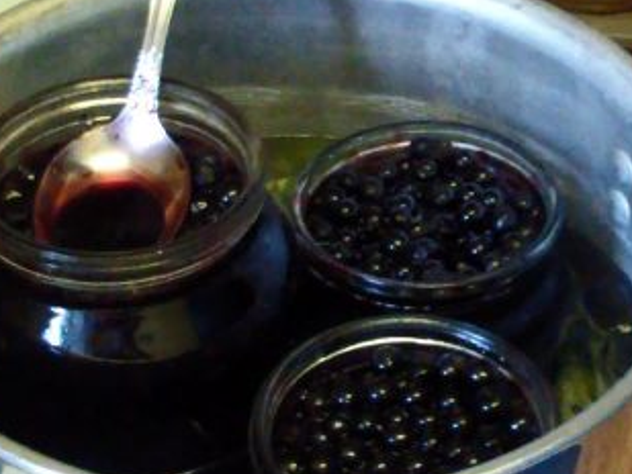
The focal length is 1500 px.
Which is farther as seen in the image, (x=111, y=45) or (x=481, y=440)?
(x=111, y=45)

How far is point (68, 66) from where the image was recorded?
52cm

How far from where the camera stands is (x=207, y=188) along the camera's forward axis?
1.60ft

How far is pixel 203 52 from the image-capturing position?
54 cm

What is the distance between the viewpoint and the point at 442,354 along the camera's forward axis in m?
0.46

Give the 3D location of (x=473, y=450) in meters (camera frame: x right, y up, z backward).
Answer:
(0.04, -0.06, -0.42)

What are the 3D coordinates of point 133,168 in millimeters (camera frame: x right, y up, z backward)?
(-60, 23, -499)

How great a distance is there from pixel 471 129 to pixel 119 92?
12 centimetres

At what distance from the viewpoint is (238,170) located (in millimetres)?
490

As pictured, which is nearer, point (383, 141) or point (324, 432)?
point (324, 432)

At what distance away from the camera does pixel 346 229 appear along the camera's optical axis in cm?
50

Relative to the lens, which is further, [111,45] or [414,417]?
[111,45]

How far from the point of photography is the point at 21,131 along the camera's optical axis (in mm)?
491

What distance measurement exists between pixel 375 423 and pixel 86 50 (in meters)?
0.17

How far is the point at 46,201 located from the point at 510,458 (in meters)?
0.21

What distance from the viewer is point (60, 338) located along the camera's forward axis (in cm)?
44

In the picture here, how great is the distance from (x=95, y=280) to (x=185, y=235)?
0.03 meters

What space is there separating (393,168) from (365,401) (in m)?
0.11

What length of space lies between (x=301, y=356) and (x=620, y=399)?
4.9 inches

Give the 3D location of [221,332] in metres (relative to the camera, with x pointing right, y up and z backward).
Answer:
(-0.03, -0.03, -0.45)

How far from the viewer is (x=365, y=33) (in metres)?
0.53
